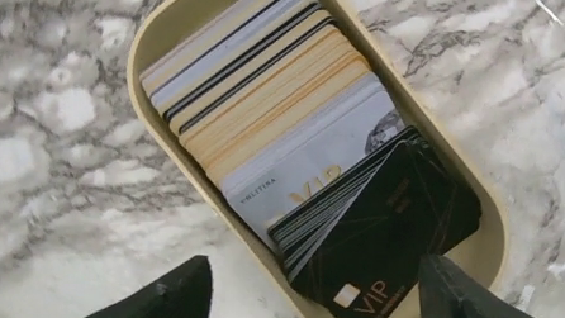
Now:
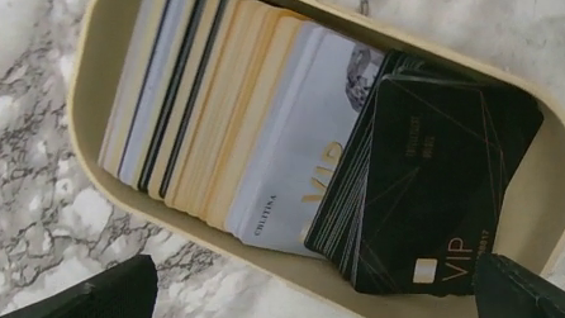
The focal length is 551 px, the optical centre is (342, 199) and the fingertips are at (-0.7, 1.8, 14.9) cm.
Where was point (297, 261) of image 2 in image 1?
[255, 240]
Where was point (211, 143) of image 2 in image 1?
[248, 115]
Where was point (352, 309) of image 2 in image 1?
[289, 295]
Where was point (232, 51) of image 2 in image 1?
[307, 60]
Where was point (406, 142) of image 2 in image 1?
[391, 193]
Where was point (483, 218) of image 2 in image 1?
[407, 276]
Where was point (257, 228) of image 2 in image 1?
[246, 198]
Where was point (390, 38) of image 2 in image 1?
[425, 117]
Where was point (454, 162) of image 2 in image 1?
[412, 225]
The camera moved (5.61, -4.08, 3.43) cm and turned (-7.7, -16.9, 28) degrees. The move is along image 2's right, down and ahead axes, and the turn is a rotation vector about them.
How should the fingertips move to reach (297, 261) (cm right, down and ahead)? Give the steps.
In image 1: (255, 240)
Lens distortion: small
With the camera's turn undone = (255, 240) rotated by (7.7, 16.9, -28) degrees = (424, 165)
Shift in x = 424 - 297 = 127 px
Pixels from centre = 424 - 342 = 82 px
Depth = (focal length * move right - pixels from centre * move ahead) / shift = (551 * 5.61 - 82 * 3.43) / 127 = (3091.11 - 281.26) / 127 = 2809.85 / 127 = 22.1 cm
Right of the camera = (x - centre x) * depth / focal length = (297 - 342) * 22.1 / 551 = -1.8 cm
Down from the camera = (y - centre y) * depth / focal length = (261 - 199) * 22.1 / 551 = 2.5 cm
From the fingertips = (right, down, depth) - fingertips = (-1.8, 2.5, 22.1) - (-0.7, 1.8, 14.9) = (-1.1, 0.7, 7.2) cm
Between the fingers? no
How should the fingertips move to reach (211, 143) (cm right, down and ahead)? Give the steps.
In image 1: (248, 115)
Lens distortion: small
With the camera's turn undone = (248, 115) rotated by (7.7, 16.9, -28) degrees = (358, 58)
Shift in x = 358 - 211 = 147 px
Pixels from centre = 358 - 342 = 16 px
Depth = (focal length * move right - pixels from centre * move ahead) / shift = (551 * 5.61 - 16 * 3.43) / 147 = (3091.11 - 54.88) / 147 = 3036.23 / 147 = 20.7 cm
Right of the camera = (x - centre x) * depth / focal length = (211 - 342) * 20.7 / 551 = -4.9 cm
Down from the camera = (y - centre y) * depth / focal length = (143 - 199) * 20.7 / 551 = -2.1 cm
From the fingertips = (right, down, depth) - fingertips = (-4.9, -2.1, 20.7) - (-0.7, 1.8, 14.9) = (-4.2, -3.9, 5.8) cm
Between the fingers? no
